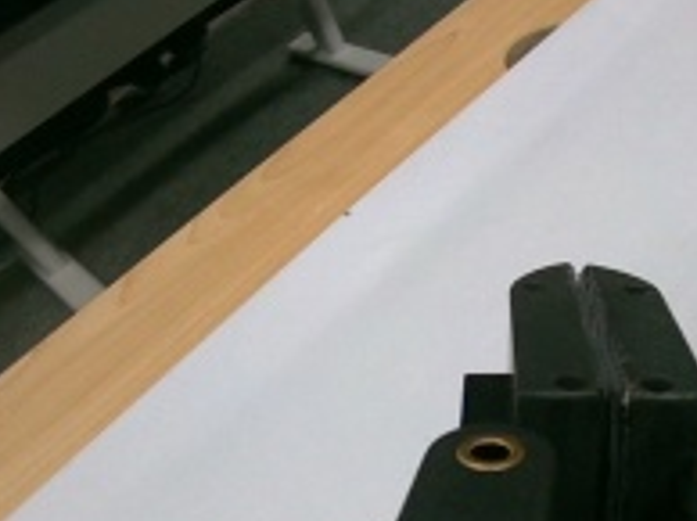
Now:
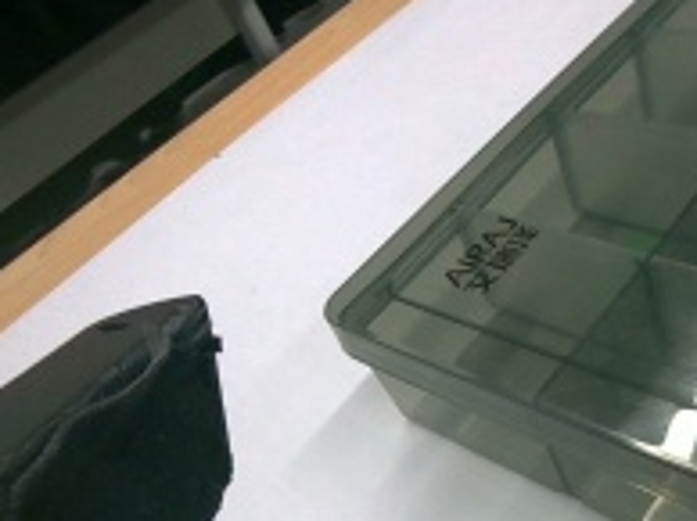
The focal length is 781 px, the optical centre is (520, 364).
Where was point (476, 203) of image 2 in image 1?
out of view
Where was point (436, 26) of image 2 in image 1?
[607, 64]
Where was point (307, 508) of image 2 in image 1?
out of view
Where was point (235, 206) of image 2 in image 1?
[382, 296]
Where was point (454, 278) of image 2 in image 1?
out of view
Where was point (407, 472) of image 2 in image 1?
out of view
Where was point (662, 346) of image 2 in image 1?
out of view
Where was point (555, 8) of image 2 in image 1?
out of view
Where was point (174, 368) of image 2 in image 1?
on the gripper
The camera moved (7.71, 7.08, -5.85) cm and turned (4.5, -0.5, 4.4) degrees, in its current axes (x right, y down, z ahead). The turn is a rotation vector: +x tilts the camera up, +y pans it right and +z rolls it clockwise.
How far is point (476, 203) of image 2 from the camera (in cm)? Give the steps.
In image 1: out of view, so can't triangulate
Estimated depth ≈ 22.2 cm
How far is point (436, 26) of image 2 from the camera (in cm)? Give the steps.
In image 1: (607, 64)
Lens distortion: small
Without the rotation = (607, 64) rotated by (-4.5, 0.5, -4.4) degrees = (591, 126)
Parallax in x = 591 − 436 = 155 px
Pixels from centre = 591 − 520 = 71 px
Depth = (focal length × move right − pixels from centre × move ahead) / parallax = (781 × 7.71 − 71 × (-5.85)) / 155 = (6021.51 − (-415.35)) / 155 = 6436.86 / 155 = 41.5 cm
